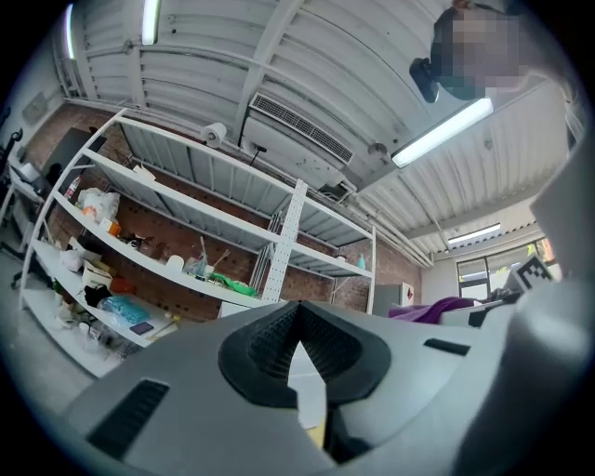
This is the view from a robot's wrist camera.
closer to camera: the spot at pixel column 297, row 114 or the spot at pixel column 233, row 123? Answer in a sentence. Pretty sure it's the spot at pixel column 297, row 114.
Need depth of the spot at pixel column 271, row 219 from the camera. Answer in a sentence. The spot at pixel column 271, row 219 sits about 1.61 m away.
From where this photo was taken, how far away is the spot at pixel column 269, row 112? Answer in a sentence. It's 1.15 m away.
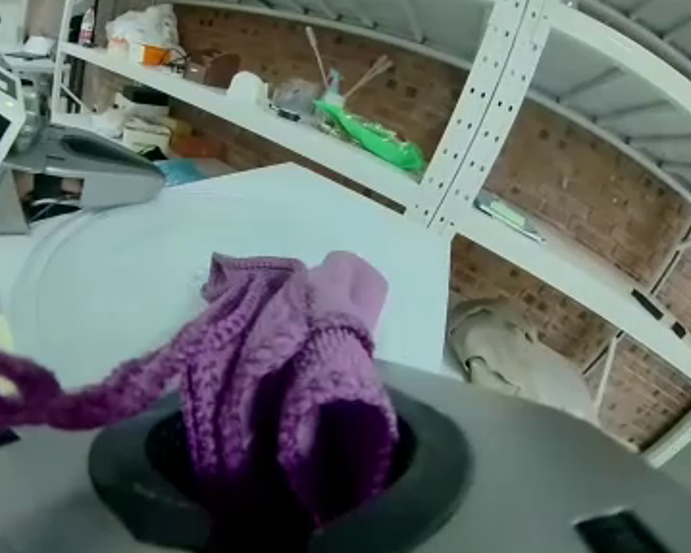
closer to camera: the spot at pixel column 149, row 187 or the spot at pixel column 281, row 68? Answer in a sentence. Pretty sure it's the spot at pixel column 149, row 187.
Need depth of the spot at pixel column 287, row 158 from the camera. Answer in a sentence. The spot at pixel column 287, row 158 sits about 1.33 m away.
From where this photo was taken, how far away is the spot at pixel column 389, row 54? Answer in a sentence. It's 0.97 m away.
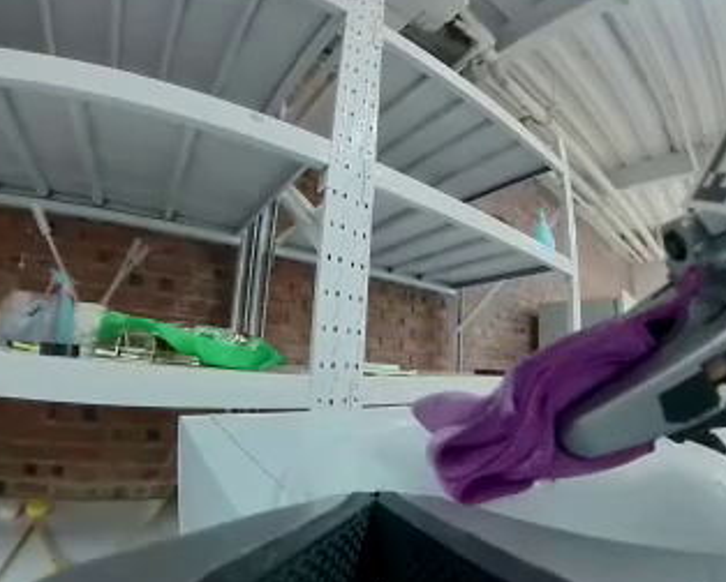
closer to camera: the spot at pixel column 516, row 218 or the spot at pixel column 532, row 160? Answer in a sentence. Pretty sure it's the spot at pixel column 532, row 160.
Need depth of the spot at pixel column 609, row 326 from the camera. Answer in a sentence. The spot at pixel column 609, row 326 sits about 0.14 m away.
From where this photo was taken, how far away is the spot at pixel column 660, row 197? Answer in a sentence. It's 3.09 m away.
